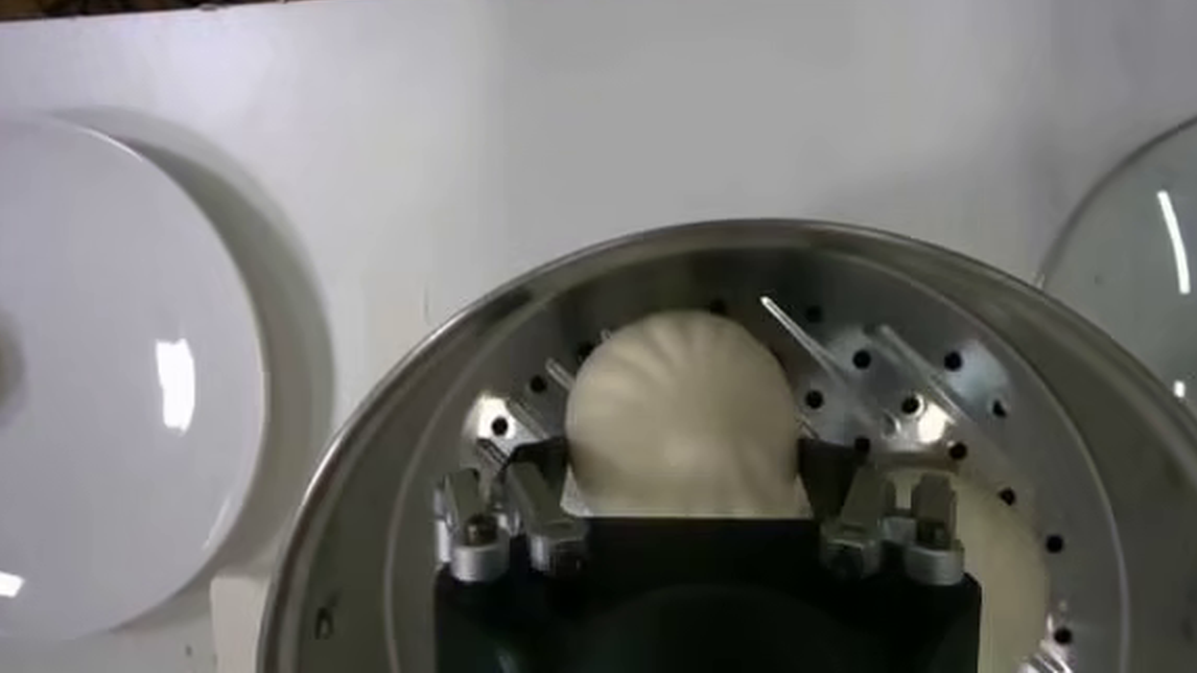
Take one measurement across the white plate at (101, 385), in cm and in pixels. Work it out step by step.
Physical span: about 29.7 cm
Edges: (123, 143), (123, 623)
Apparent span = 623 - 143 = 480 px
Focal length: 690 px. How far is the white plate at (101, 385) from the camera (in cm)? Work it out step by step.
Distance = focal length * physical span / apparent span = 690 * 29.7 / 480 = 42.7 cm
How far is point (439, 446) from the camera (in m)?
0.263
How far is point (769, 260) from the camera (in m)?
0.250
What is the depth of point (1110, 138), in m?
0.381
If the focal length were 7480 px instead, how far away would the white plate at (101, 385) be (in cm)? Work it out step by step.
Distance = focal length * physical span / apparent span = 7480 * 29.7 / 480 = 462.8 cm
